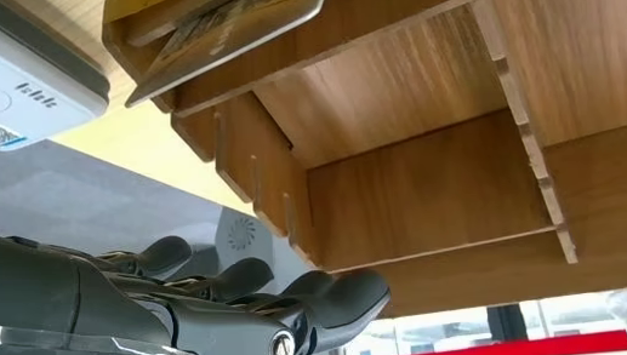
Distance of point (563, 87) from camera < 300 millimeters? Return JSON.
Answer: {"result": true}
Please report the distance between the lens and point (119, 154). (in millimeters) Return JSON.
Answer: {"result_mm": 370}
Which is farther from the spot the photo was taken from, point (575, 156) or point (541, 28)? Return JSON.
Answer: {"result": "point (575, 156)"}
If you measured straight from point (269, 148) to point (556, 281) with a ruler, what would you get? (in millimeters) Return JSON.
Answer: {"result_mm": 124}
